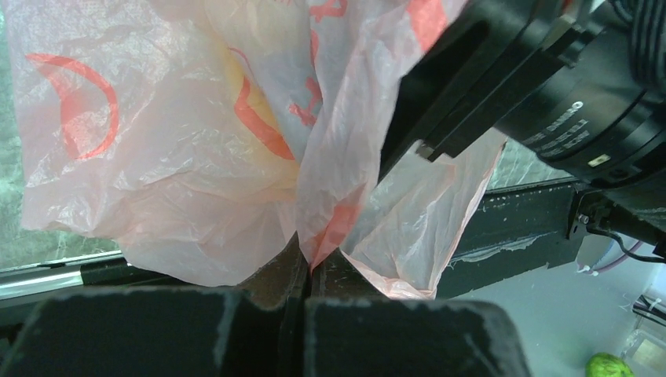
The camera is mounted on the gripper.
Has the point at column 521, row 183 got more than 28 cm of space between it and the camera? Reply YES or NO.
YES.

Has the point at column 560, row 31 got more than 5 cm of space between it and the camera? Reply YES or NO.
YES.

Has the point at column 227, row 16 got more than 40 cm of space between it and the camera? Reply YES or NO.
NO.

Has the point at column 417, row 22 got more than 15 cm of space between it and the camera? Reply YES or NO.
NO.

